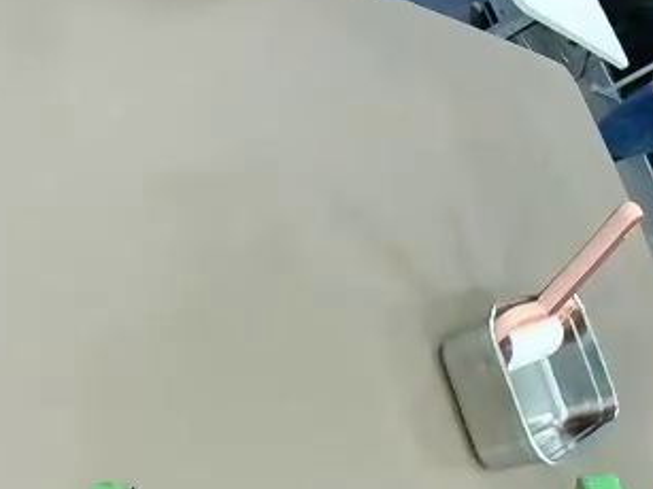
[request] Tell me which of the spot at pixel column 286, row 356 and the spot at pixel column 35, row 468 sits nearer to the lens.
[reply] the spot at pixel column 35, row 468
[request] What's the length of the vector from the spot at pixel column 430, row 311 to the spot at pixel column 341, row 483?
[reply] roughly 18.4 cm
[request] Which sits closer to the camera, the spot at pixel column 341, row 483 or the spot at pixel column 430, row 311, in this frame?
[reply] the spot at pixel column 341, row 483
